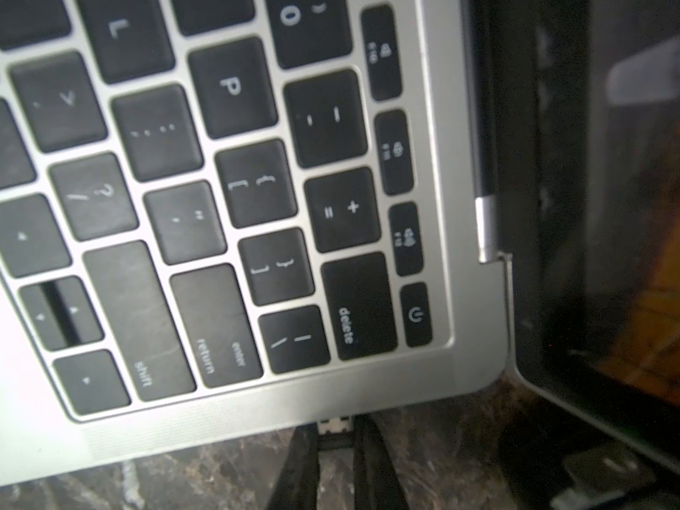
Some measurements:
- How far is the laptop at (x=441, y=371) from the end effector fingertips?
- 3.9 cm.
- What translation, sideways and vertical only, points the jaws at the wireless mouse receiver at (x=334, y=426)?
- 0.0 cm right, 0.6 cm up.
